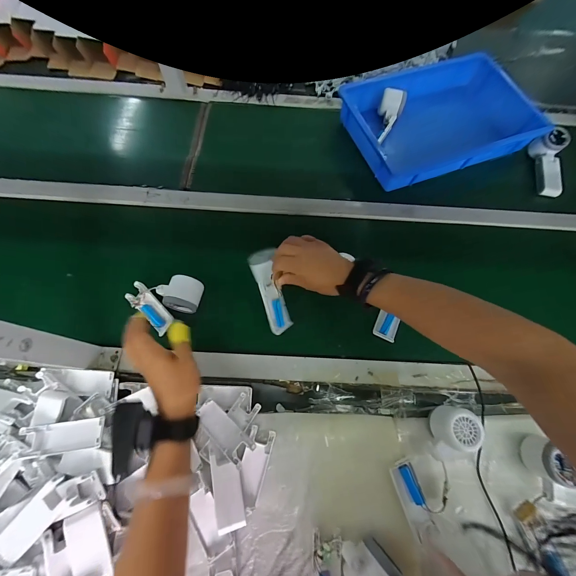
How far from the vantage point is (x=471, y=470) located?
0.42 m

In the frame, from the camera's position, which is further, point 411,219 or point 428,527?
point 411,219

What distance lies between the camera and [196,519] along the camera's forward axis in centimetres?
36.8

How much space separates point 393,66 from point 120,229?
808 mm

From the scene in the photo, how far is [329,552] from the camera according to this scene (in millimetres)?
346

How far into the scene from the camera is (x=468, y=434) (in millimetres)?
386

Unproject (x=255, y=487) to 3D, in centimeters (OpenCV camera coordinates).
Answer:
(-4.7, 29.0, 38.9)

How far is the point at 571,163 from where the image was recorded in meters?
0.79

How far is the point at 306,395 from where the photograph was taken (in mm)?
449

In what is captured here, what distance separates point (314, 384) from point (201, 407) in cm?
18.6

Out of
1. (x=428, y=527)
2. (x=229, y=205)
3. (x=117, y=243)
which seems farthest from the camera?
(x=229, y=205)

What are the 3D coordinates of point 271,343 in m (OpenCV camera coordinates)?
(-0.030, 0.100, 0.485)

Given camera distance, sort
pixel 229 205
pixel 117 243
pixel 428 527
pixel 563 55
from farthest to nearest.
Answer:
pixel 563 55 → pixel 229 205 → pixel 117 243 → pixel 428 527

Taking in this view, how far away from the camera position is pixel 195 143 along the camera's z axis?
0.66 m

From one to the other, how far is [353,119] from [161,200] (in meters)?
0.48

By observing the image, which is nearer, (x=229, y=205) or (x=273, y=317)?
(x=273, y=317)

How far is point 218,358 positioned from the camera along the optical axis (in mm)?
469

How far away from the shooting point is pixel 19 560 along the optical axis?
0.32 meters

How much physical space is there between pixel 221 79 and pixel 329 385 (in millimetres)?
800

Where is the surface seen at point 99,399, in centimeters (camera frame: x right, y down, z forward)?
(-28.8, 17.0, 40.8)

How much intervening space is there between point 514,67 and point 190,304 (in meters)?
1.80

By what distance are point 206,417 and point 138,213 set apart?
0.43 m

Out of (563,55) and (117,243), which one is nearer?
(117,243)
